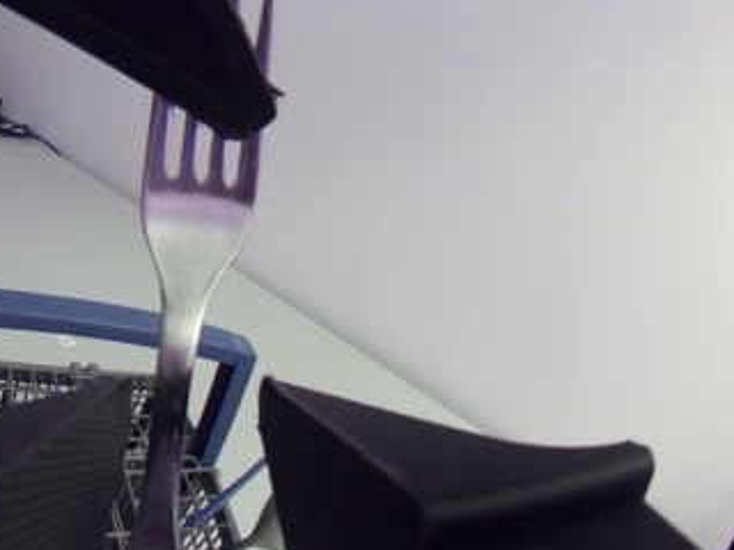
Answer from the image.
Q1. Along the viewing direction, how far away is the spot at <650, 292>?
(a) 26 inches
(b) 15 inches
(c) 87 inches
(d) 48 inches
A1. a

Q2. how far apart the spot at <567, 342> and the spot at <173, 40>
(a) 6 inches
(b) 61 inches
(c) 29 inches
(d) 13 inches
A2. c

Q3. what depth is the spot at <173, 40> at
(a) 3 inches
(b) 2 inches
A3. a

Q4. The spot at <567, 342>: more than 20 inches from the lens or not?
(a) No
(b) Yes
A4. b

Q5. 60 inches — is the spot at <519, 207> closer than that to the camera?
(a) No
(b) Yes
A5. b

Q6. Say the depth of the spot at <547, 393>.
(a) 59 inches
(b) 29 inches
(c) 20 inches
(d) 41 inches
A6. b

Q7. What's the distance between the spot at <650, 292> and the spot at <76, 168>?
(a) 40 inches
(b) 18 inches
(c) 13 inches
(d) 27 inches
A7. a

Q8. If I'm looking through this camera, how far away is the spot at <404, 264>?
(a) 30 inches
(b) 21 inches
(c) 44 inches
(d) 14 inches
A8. a

